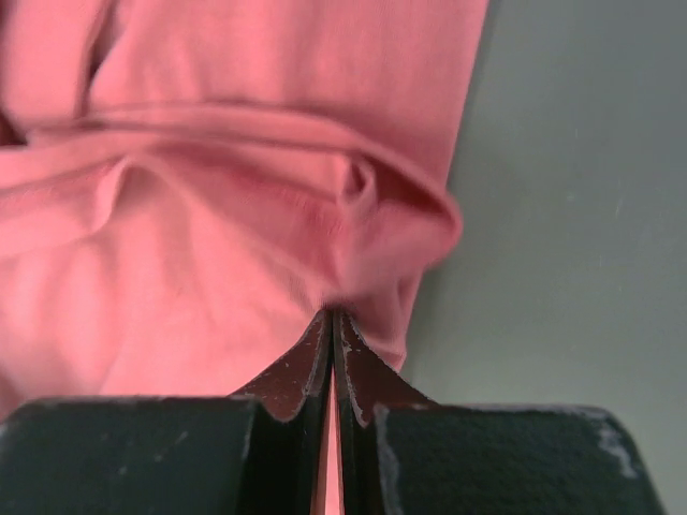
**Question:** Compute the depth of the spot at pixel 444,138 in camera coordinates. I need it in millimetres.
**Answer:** Roughly 121 mm from the viewpoint.

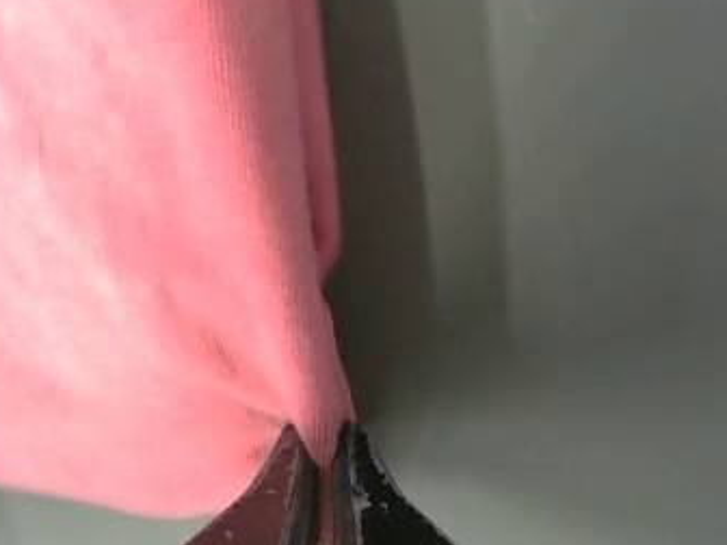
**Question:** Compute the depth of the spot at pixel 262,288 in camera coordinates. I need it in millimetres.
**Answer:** Roughly 134 mm from the viewpoint.

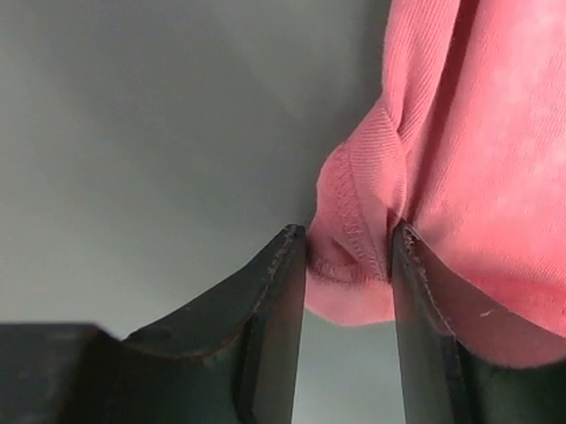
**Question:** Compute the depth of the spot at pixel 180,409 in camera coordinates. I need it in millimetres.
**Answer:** Roughly 54 mm from the viewpoint.

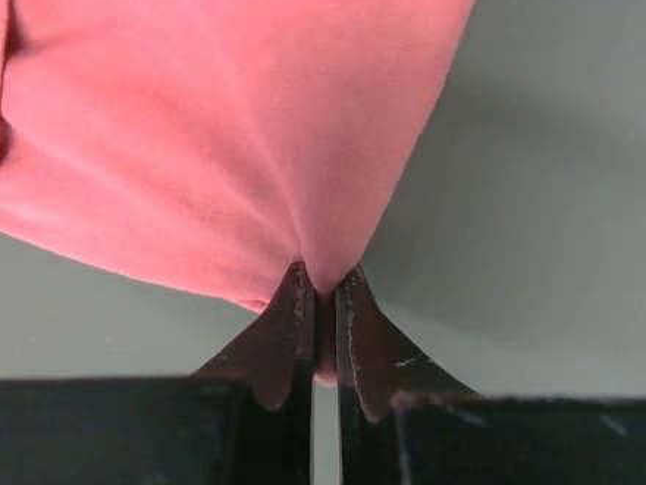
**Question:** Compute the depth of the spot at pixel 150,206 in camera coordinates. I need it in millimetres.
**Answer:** Roughly 152 mm from the viewpoint.

